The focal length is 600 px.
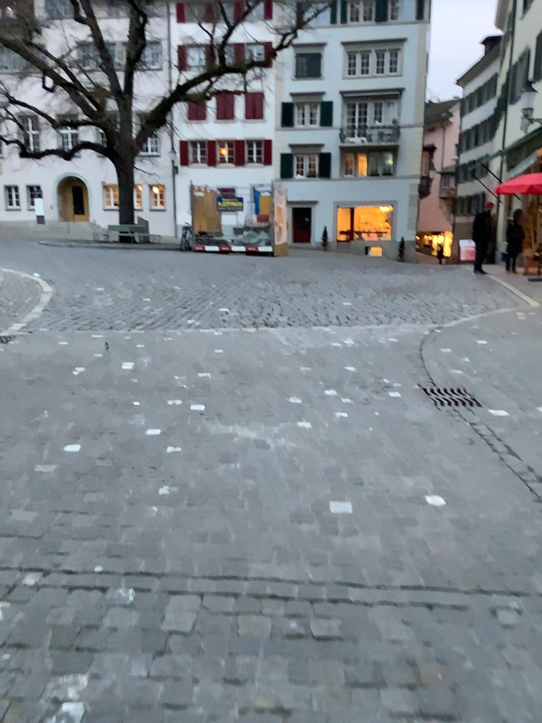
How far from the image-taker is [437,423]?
4.09 metres

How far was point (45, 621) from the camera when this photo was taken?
1.95m

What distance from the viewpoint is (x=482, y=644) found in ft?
6.25

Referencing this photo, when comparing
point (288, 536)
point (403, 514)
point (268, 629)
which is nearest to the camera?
point (268, 629)

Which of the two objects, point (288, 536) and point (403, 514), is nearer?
point (288, 536)

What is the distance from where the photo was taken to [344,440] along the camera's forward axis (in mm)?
3711

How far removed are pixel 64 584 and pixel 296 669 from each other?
0.90 meters

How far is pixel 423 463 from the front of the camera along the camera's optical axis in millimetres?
3400

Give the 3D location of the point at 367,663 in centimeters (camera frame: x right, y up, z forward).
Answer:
(29, -93, 181)

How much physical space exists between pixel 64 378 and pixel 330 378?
2124 mm

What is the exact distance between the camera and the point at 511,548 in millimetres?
2512

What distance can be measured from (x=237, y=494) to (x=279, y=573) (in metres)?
0.69

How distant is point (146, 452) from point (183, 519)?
32.5 inches

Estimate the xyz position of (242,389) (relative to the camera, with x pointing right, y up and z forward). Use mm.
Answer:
(-209, -279, 4637)

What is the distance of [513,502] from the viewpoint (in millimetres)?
2941

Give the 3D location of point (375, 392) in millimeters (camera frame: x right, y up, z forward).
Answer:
(827, -305, 4699)

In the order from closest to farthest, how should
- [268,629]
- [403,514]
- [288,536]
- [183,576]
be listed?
1. [268,629]
2. [183,576]
3. [288,536]
4. [403,514]

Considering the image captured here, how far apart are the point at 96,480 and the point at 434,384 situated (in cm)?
294

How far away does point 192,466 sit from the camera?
323 centimetres

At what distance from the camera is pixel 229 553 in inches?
94.1

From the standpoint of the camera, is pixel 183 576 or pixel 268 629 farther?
pixel 183 576

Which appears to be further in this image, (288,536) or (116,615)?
(288,536)

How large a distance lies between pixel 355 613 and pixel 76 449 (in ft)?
6.44
